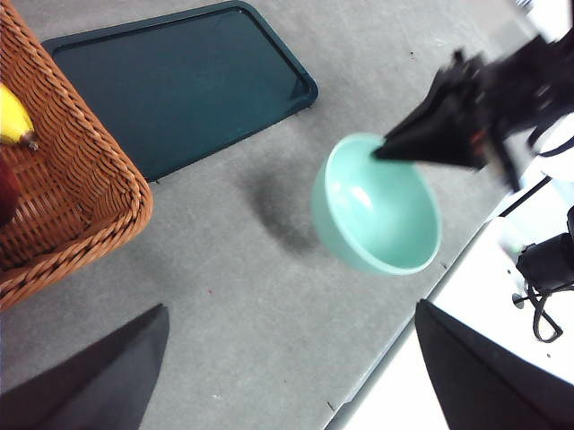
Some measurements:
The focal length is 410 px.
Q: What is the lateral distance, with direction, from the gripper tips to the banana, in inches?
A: I'd say 7.8 inches left.
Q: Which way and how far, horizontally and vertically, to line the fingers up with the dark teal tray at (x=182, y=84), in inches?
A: Shift 4.5 inches left and 2.0 inches up.
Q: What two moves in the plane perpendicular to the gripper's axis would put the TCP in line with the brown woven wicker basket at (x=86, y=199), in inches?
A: Shift 6.3 inches left and 1.1 inches down.
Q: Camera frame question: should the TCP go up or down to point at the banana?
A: I'd say up.
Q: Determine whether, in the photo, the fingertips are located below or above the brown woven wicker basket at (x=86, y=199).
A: The fingertips appear below the brown woven wicker basket at (x=86, y=199) in the photo.
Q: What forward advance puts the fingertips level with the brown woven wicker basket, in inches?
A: The brown woven wicker basket is 7.7 inches ahead.
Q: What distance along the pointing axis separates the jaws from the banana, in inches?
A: 7.4 inches along the approach axis.
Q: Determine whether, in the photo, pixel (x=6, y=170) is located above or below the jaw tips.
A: Pixel (x=6, y=170) appears above the jaw tips in the photo.
